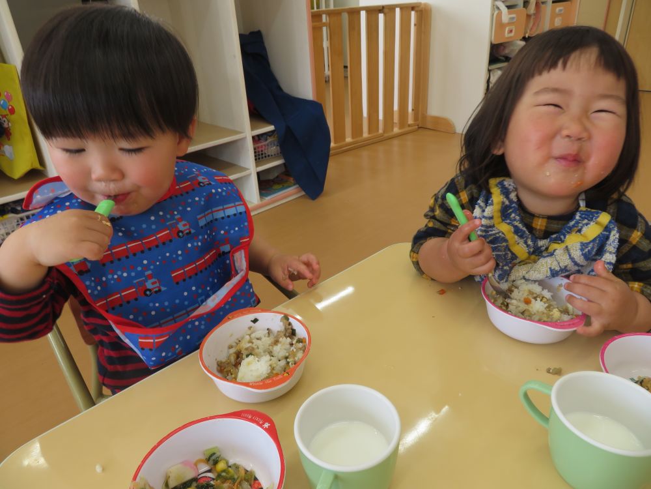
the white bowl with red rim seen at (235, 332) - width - 10.9 centimeters
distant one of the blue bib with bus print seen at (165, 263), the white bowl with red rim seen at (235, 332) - the blue bib with bus print
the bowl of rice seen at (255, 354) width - 11.4 centimeters
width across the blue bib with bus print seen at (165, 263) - 24.4 centimeters
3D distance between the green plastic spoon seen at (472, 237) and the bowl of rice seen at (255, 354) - 27.2 centimeters
